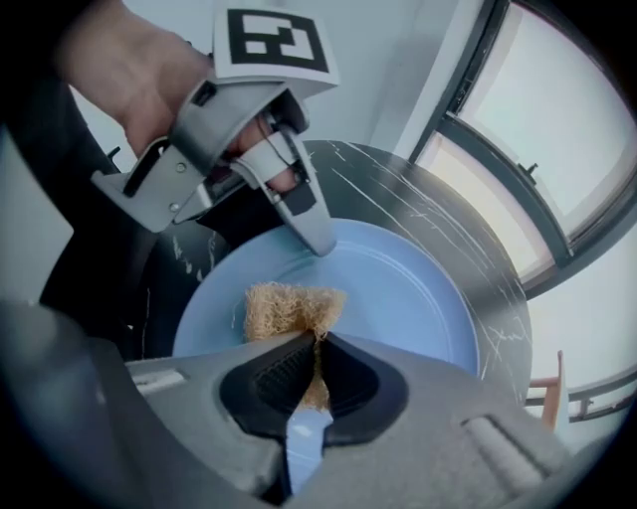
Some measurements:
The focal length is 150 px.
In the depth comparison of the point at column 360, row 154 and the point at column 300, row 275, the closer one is the point at column 300, row 275.
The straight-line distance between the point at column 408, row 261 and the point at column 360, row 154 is 0.328 m.
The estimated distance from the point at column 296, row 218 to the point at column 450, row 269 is 0.235 m.
